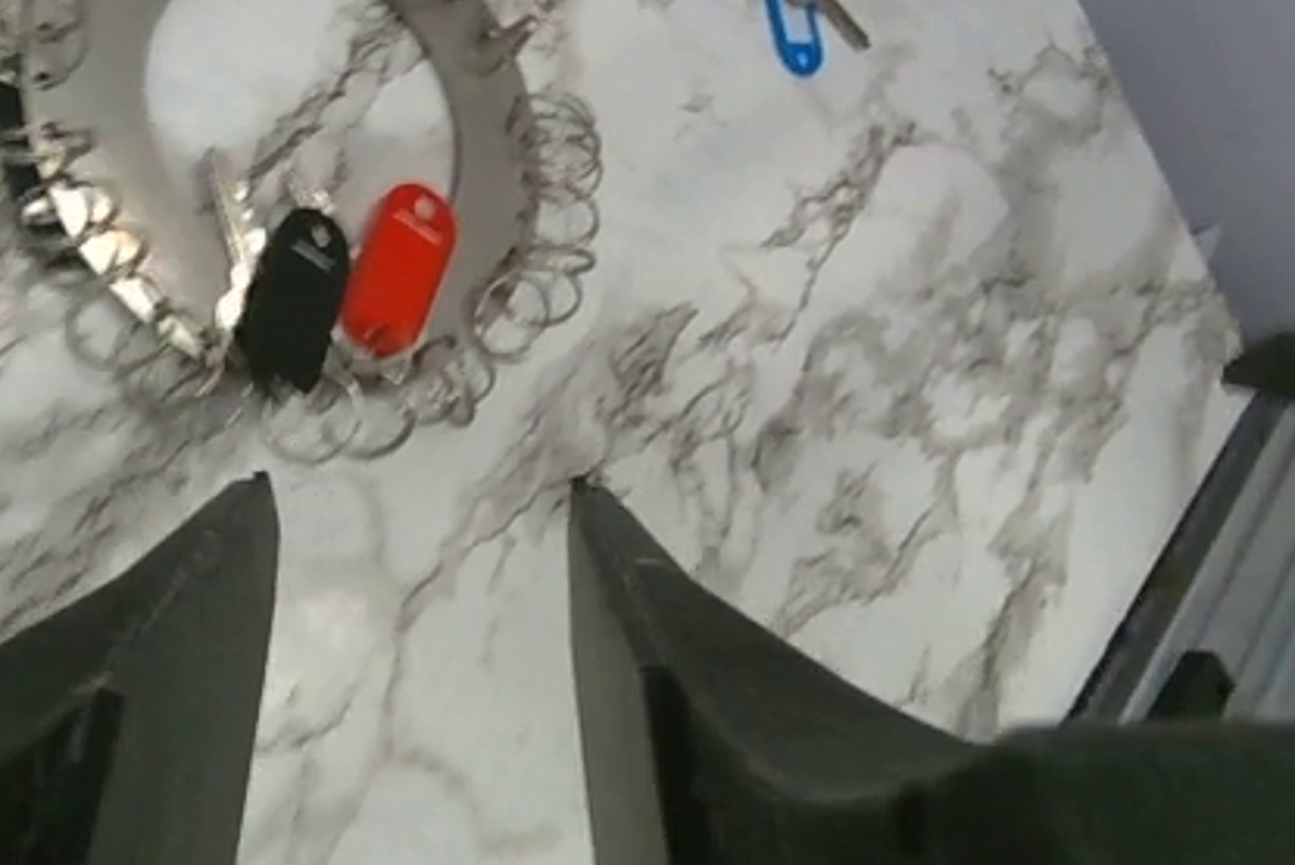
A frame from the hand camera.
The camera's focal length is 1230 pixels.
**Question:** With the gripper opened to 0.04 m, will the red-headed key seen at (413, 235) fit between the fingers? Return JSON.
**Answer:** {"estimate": true}

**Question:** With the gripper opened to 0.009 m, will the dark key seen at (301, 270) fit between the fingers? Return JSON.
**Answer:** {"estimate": false}

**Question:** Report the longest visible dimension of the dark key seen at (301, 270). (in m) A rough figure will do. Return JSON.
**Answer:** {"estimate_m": 0.04}

